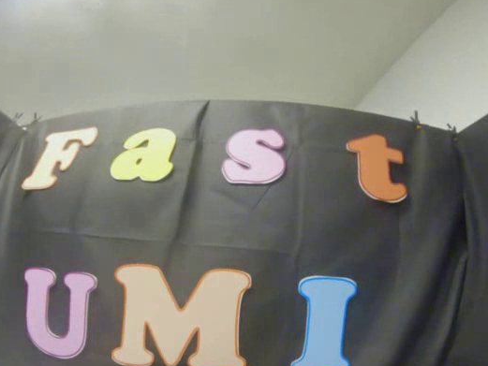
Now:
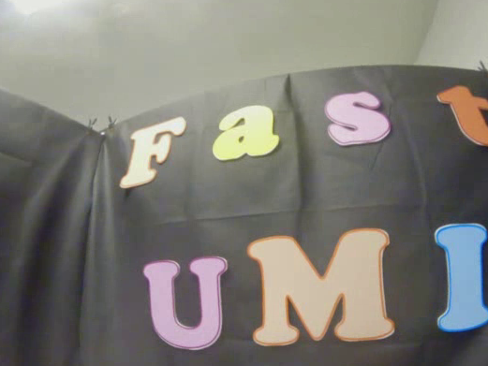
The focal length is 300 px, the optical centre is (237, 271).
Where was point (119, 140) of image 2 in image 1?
[36, 139]
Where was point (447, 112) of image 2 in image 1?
[351, 162]
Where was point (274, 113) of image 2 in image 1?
[177, 140]
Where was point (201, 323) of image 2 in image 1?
[68, 334]
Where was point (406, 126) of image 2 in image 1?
[301, 171]
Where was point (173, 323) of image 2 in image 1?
[44, 330]
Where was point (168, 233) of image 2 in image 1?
[51, 242]
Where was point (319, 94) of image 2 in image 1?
[229, 126]
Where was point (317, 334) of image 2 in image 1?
[170, 362]
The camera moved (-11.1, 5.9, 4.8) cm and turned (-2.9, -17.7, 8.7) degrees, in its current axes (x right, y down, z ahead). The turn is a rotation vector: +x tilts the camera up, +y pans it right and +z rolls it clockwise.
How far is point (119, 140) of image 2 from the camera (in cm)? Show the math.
In image 1: (36, 139)
Lens distortion: too large to triangulate
Depth ≈ 102.6 cm
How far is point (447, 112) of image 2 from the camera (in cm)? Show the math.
In image 1: (351, 162)
Lens distortion: too large to triangulate
Depth ≈ 64.8 cm
